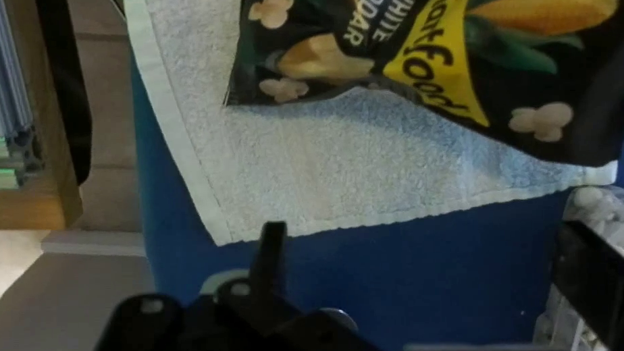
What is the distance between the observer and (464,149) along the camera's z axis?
0.820 ft

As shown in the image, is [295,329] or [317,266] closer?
[295,329]

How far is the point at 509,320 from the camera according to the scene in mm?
292

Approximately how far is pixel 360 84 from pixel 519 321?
0.596 feet

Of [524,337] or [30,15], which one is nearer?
[524,337]

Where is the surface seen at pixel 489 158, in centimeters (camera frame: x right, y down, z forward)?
(9.1, -0.8, 25.2)

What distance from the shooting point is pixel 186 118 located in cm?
25.1

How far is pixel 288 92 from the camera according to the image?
0.22 meters

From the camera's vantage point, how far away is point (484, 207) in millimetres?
263

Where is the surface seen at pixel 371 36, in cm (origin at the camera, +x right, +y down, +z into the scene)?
(2.4, -5.6, 19.7)

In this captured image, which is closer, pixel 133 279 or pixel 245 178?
pixel 245 178

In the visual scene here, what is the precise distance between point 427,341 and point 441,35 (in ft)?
0.66

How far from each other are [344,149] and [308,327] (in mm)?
166

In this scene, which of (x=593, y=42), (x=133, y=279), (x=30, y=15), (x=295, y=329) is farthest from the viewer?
(x=133, y=279)

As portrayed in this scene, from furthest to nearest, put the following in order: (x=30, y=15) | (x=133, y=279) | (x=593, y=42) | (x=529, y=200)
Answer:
(x=133, y=279) → (x=30, y=15) → (x=529, y=200) → (x=593, y=42)

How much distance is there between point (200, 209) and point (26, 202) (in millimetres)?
189

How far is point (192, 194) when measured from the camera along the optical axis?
0.880 ft

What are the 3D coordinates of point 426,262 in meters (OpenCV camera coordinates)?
(0.065, 0.049, 0.279)

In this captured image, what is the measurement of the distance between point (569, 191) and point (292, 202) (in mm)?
147

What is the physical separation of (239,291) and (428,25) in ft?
0.38

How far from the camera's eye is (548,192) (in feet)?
0.84

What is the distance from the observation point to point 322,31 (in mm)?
200

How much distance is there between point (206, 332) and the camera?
112mm
